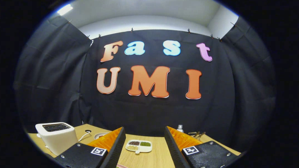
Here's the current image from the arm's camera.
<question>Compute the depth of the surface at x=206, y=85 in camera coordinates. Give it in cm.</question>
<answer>77.2 centimetres</answer>
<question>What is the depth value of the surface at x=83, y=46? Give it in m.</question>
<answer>0.963 metres</answer>
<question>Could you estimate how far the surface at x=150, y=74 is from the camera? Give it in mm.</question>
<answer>842 millimetres</answer>
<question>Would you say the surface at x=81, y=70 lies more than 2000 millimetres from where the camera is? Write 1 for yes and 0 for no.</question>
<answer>0</answer>
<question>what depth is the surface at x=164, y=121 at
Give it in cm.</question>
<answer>72.5 centimetres</answer>
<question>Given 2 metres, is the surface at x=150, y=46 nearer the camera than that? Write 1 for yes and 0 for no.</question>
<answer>1</answer>
